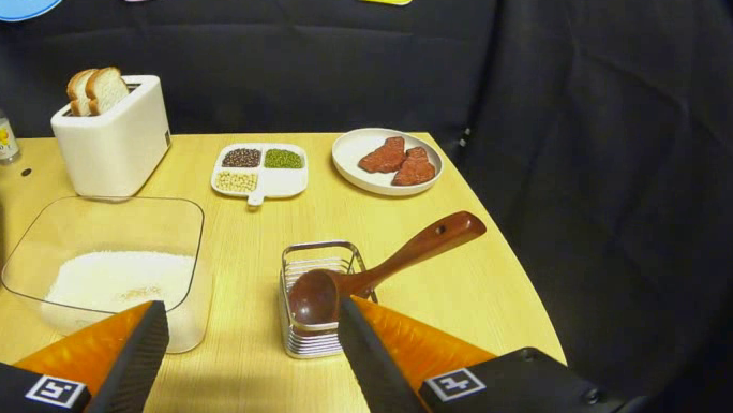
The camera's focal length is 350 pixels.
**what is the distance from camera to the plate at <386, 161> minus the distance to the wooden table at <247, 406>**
About 13.3 inches.

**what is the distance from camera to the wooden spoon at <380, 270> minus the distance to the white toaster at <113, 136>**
About -3.7 inches.

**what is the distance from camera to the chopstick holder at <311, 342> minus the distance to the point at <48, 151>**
About -7.8 inches.

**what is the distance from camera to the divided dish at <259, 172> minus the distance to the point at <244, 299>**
About 7.2 inches.

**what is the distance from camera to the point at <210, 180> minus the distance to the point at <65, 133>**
About 7.5 inches.

